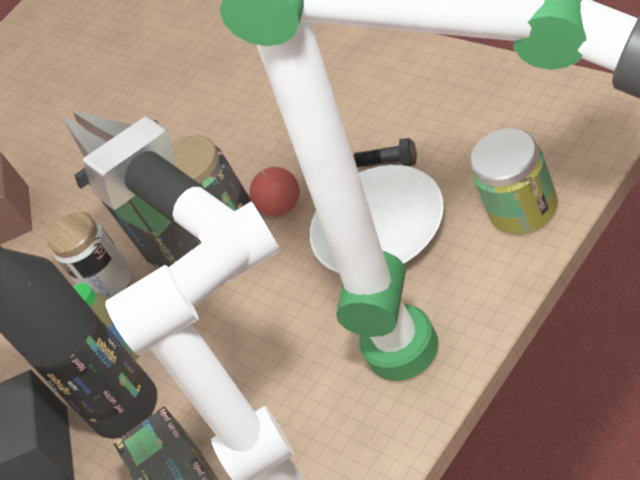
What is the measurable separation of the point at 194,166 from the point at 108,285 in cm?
19.4

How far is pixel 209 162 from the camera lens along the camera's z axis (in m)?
1.484

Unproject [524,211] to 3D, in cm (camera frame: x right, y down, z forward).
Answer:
(22.4, -3.1, 137.0)

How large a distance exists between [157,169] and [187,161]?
32.6 cm

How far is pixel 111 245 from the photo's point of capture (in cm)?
154.4

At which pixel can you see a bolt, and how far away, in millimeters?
(388, 155), 1527 millimeters

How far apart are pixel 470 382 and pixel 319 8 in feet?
1.624

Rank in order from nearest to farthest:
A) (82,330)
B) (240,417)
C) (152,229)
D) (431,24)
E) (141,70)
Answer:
1. (431,24)
2. (240,417)
3. (82,330)
4. (152,229)
5. (141,70)

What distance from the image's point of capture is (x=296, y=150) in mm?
1102

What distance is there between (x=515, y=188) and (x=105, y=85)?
0.764 m

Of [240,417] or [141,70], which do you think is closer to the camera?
[240,417]

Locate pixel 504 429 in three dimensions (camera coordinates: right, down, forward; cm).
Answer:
(30.3, 31.1, 205.4)

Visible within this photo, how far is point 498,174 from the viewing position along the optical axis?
4.391 ft

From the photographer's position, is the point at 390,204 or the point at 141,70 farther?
the point at 141,70

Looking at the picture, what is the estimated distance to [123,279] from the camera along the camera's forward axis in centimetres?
156.5

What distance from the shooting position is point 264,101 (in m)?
1.710

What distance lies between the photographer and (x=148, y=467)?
1.294m

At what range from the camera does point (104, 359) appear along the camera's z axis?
1.353 meters
